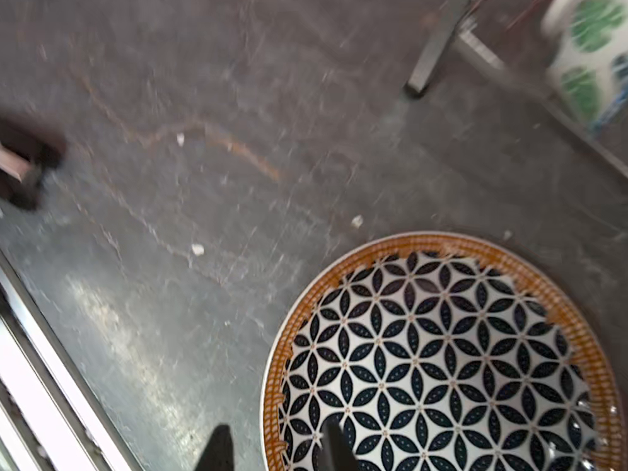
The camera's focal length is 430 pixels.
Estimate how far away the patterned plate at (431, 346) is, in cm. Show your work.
Real size ≈ 21.1 cm
Edges: (261, 415), (620, 415)
Apparent size = 620 − 261 = 359 px
Distance from the camera = focal length × real size / apparent size = 430 × 21.1 / 359 = 25.3 cm
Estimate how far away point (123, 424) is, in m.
0.281
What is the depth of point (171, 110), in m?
0.319
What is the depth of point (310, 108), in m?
0.314
